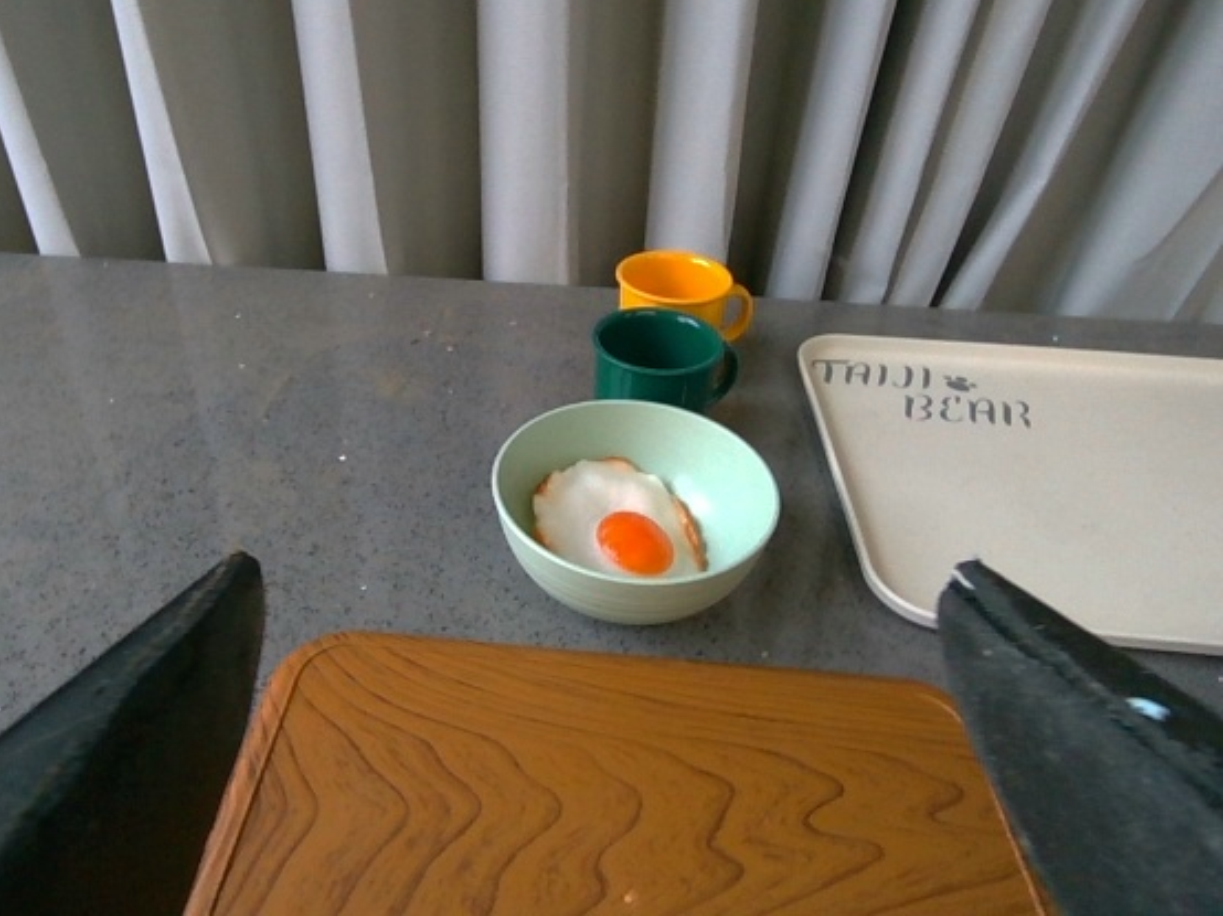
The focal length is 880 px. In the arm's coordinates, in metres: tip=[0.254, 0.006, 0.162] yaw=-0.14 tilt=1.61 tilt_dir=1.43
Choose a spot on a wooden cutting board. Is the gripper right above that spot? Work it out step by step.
Wooden cutting board: at (628, 786)
Going straight down, the gripper lands: below the picture
Gap right in the picture ~ 0.039 m
Gap up in the picture ~ 0.135 m
Picture right, in the arm's axes = (cos(yaw), sin(yaw)) = (cos(-0.14), sin(-0.14)) = (0.990, -0.140)
Picture up, in the arm's axes = (-sin(yaw), cos(yaw)) = (0.140, 0.990)
Move = gap right * picture right + gap up * picture up = 0.039 * (0.990, -0.140) + 0.135 * (0.140, 0.990) = (0.058, 0.128) m
Goal = tip + move = (0.254, 0.006) + (0.058, 0.128) = (0.312, 0.134) m
Length of the move = sqrt(0.058**2 + 0.128**2) = 0.141 m
Lined up (within 0.02 m)? 0.141 >= 0.02, so no
